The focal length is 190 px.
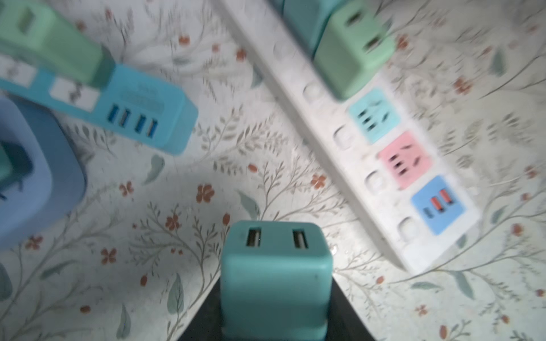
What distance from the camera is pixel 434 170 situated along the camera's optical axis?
0.156 meters

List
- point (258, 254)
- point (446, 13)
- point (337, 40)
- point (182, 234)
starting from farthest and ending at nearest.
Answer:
point (446, 13)
point (182, 234)
point (337, 40)
point (258, 254)

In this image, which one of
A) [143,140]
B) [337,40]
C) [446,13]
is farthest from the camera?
[446,13]

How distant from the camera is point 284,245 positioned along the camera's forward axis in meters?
0.070

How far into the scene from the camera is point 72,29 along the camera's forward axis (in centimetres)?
11.5

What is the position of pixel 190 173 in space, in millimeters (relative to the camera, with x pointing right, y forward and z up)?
(-76, 174, -2)

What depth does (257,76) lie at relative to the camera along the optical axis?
18.7 centimetres

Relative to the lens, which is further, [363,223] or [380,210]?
[363,223]

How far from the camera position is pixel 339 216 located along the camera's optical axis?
17.8 cm

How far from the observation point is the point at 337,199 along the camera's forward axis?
17.9 cm

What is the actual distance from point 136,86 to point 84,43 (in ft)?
0.110

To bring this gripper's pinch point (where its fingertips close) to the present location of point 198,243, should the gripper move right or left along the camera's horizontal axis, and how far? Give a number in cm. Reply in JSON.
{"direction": "left", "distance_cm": 6.5}

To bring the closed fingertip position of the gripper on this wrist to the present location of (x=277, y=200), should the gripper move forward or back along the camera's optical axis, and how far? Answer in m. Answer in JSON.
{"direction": "forward", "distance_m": 0.082}

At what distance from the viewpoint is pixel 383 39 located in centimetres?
11.5

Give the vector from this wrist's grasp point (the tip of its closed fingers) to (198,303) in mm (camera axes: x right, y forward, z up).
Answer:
(-63, 70, -55)

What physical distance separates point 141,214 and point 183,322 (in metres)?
0.093

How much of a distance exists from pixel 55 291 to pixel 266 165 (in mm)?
201

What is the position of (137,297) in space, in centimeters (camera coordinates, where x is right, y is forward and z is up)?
(-11.5, 16.2, -10.0)

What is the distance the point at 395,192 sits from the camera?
152 millimetres

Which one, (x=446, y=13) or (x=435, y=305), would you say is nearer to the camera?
(x=435, y=305)

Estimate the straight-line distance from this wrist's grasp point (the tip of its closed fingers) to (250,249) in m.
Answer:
0.037

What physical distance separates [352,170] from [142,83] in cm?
17.6

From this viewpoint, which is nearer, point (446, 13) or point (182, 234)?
point (182, 234)

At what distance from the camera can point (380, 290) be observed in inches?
6.82

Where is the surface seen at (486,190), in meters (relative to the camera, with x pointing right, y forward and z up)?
(0.210, 0.189, -0.018)

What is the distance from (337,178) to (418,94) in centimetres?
12.5

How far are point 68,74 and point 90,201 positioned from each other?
97mm
